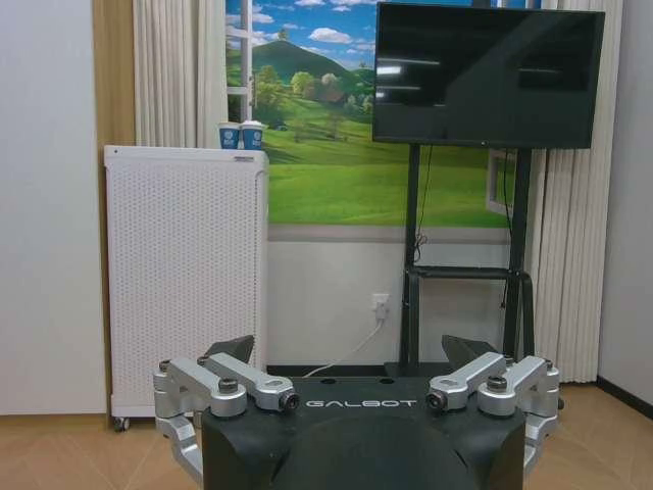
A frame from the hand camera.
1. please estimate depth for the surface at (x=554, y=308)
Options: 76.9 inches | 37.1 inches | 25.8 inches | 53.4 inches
76.9 inches
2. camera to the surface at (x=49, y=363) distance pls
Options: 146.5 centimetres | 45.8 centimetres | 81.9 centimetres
146.5 centimetres
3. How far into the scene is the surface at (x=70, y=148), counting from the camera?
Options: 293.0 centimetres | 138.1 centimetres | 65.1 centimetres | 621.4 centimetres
138.1 centimetres
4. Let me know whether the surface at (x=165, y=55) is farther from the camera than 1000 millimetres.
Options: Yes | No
Yes
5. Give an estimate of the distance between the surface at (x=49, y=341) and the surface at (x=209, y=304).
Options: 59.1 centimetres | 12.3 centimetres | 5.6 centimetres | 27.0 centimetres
59.1 centimetres
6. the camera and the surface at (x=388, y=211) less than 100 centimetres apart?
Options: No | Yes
No
